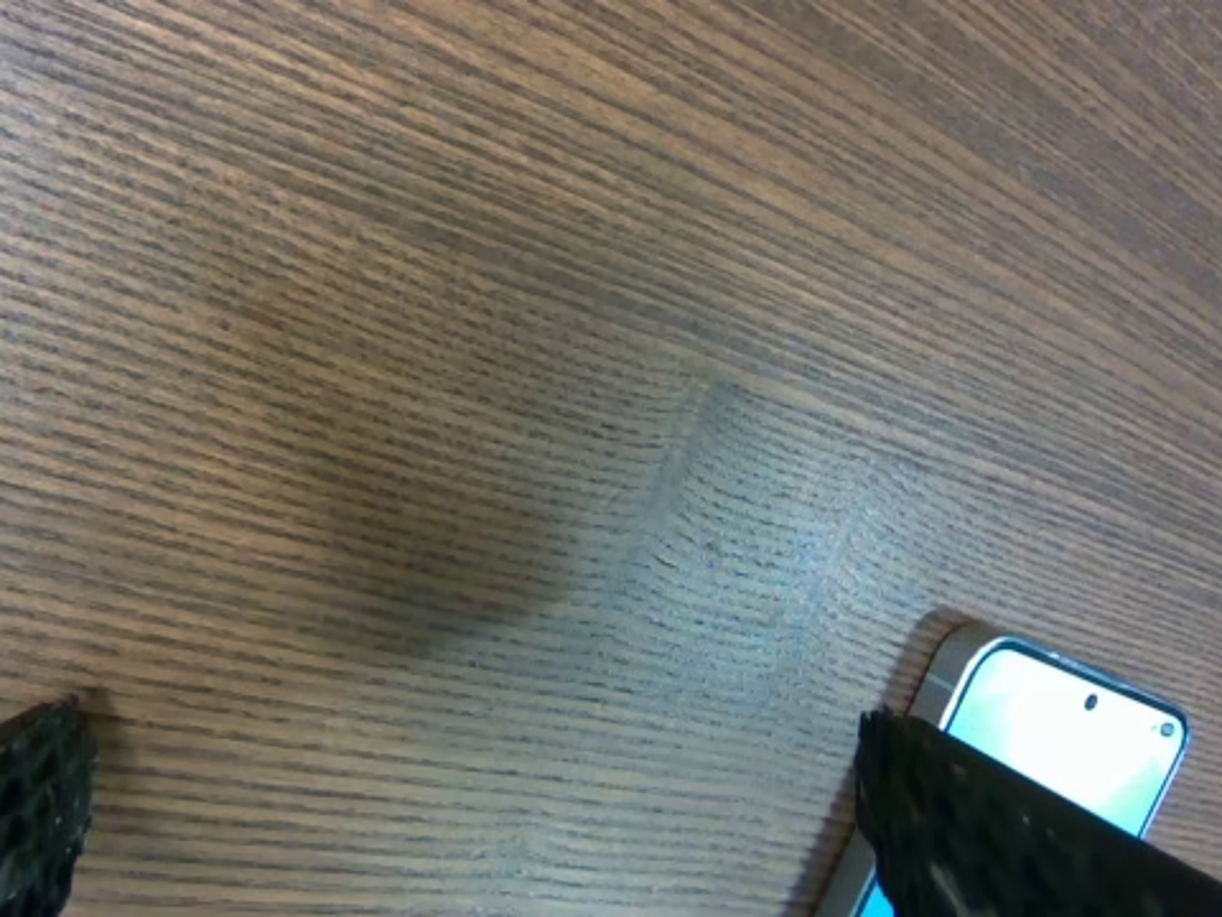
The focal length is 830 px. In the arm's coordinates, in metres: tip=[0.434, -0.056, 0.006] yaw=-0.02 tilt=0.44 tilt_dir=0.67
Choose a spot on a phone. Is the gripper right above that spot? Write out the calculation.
Phone: at (1055, 717)
Going straight down, the gripper lands at: (429, 677)
Error right in the picture ~ 0.120 m
Error up in the picture ~ -0.024 m
Picture right, in the arm's axes = (cos(yaw), sin(yaw)) = (cos(-0.02), sin(-0.02)) = (1.000, -0.020)
Picture up, in the arm's axes = (-sin(yaw), cos(yaw)) = (0.020, 1.000)
Move = error right * picture right + error up * picture up = 0.120 * (1.000, -0.020) + (-0.024) * (0.020, 1.000) = (0.120, -0.026) m
Goal = tip + move = (0.434, -0.056) + (0.120, -0.026) = (0.554, -0.082) m
Distance to move = sqrt(0.120**2 + (-0.026)**2) = 0.123 m
Lined up (within 0.02 m)? 0.123 >= 0.02, so no
